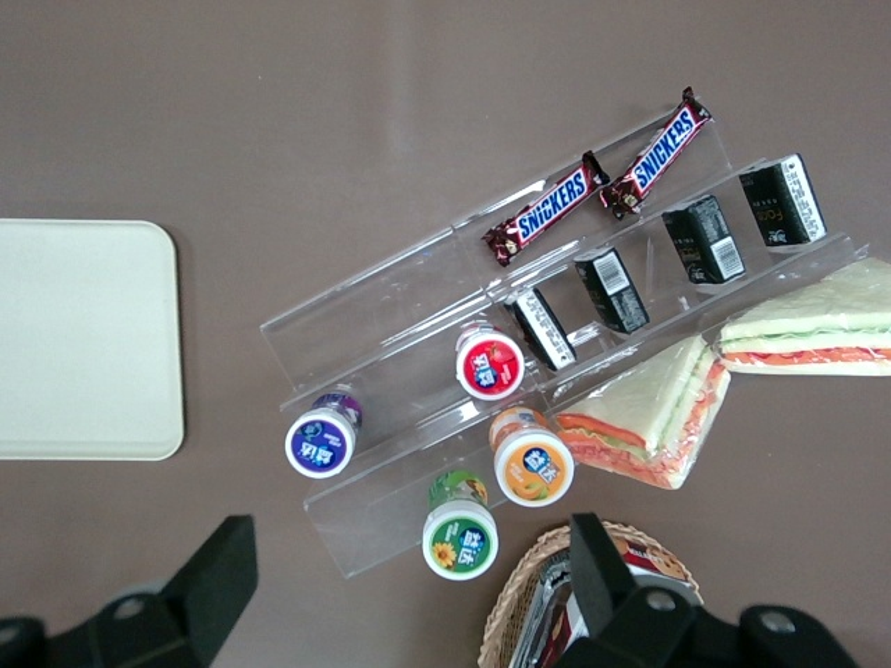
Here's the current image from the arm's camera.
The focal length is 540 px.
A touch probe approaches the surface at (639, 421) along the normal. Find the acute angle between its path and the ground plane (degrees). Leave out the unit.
12
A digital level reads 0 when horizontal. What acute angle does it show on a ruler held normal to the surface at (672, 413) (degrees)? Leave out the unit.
42
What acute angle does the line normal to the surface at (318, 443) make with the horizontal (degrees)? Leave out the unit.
88
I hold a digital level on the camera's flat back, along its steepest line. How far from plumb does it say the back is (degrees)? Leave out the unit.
83
